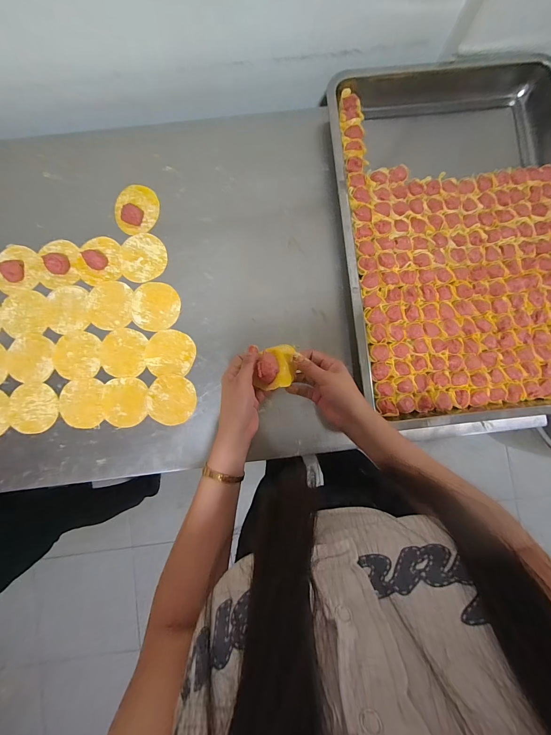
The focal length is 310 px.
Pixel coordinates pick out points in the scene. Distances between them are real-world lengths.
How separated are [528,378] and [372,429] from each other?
314 millimetres

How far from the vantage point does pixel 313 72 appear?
1.877ft

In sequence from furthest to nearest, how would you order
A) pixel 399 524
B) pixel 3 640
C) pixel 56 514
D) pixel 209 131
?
pixel 3 640 > pixel 56 514 > pixel 209 131 > pixel 399 524

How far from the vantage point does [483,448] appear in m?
1.273

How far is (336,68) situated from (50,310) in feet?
2.138

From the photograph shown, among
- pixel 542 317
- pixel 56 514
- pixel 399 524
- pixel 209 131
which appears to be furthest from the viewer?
pixel 56 514

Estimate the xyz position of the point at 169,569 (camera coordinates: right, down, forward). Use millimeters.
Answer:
(-115, 219, 341)

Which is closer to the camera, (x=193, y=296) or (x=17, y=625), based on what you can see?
(x=193, y=296)

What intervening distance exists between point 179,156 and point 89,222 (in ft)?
0.648

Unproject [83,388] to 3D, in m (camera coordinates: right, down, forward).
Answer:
(-0.322, 0.035, 0.526)

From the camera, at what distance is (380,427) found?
0.380m

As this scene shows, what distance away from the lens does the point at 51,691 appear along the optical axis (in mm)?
1264

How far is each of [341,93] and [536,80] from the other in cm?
33.8

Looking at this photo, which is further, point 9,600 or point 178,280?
point 9,600

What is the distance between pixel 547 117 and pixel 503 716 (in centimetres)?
79.5

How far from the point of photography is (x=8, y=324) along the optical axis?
0.527 metres

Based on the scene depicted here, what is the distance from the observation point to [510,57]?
0.536 m

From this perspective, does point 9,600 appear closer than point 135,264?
No

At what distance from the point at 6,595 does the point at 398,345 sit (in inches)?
69.58

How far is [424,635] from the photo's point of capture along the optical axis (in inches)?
6.63

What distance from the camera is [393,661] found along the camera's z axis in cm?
16.1

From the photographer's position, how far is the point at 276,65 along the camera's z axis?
0.578m

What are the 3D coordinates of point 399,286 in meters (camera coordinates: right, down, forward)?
(0.202, -0.132, 0.511)
